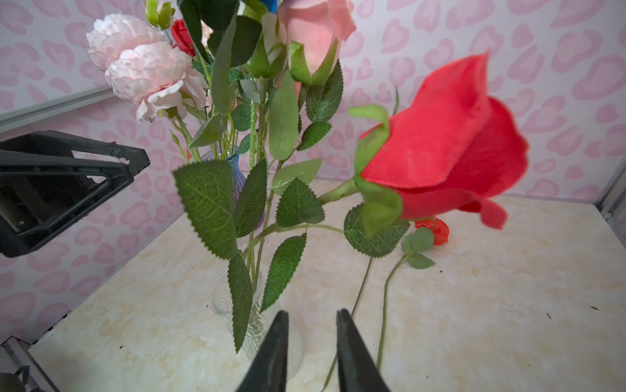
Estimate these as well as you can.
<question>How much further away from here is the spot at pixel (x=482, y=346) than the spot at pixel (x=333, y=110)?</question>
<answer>~13.4 centimetres</answer>
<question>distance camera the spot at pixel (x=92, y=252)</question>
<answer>~63.9 centimetres</answer>
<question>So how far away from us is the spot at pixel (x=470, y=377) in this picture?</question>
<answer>~31.5 centimetres</answer>
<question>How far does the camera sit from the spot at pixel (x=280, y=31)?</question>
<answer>~16.2 centimetres</answer>
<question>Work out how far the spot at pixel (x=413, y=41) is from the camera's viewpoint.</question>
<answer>~49.6 centimetres</answer>
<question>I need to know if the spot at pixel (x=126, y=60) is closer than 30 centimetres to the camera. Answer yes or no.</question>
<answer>yes</answer>
